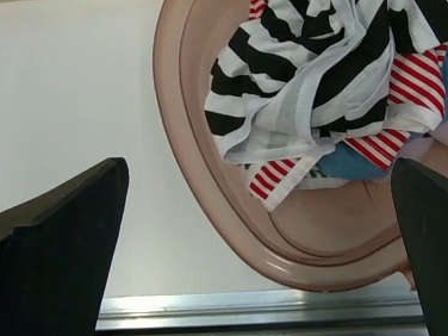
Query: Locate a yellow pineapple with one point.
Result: No yellow pineapple in this image.
Query: Locate the translucent brown basin with one point.
Result: (175, 20)
